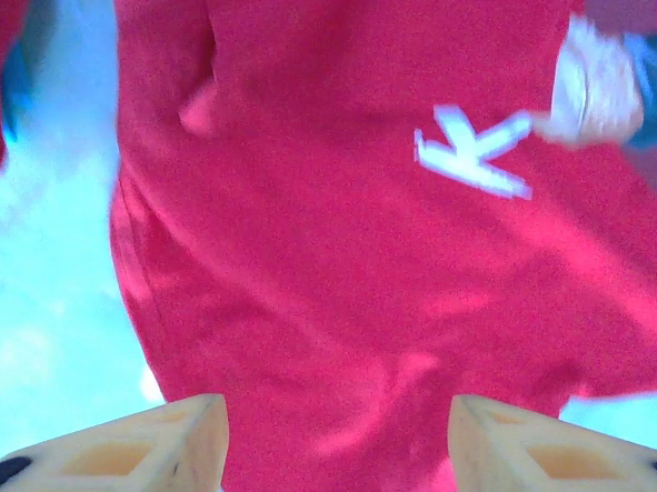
Identify whichever of the surface at (465,335) and the surface at (88,253) lies farther from the camera.
Answer: The surface at (465,335)
Identify whichever of the surface at (639,383) and the surface at (130,24) lies farther from the camera.
Answer: The surface at (639,383)
Measure the surface at (639,383) to the surface at (88,253), straight line.
Answer: 30.0 cm
Find the depth of the surface at (115,238).
Answer: 19.4 cm
From this vantage point, how far off is the surface at (55,412)?
Answer: 20.5 cm
Roughly how far is the surface at (311,407) from the surface at (55,412) in the actual scene?
Answer: 12.2 cm
Need depth of the surface at (311,407) from the camera.
Answer: 22.1 cm
